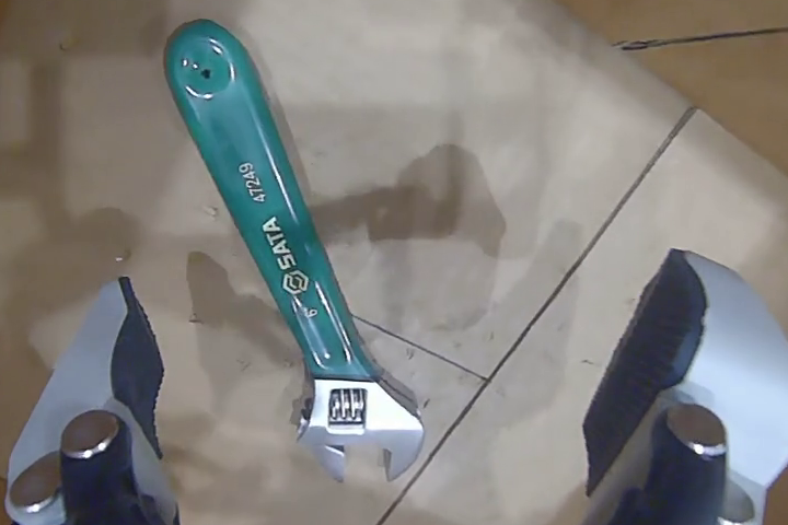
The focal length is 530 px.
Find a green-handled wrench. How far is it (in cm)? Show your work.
Pixel: (352, 403)
Opposite edges: (171, 35), (368, 442)
Size in the image = √((368 - 171)² + (442 - 35)²) = 452 px
Real size ≈ 14.1 cm
Distance = focal length · real size / size in the image = 530 · 14.1 / 452 = 16.5 cm
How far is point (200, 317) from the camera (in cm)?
16.4
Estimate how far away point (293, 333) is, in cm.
16.9
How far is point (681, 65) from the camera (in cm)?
13.6
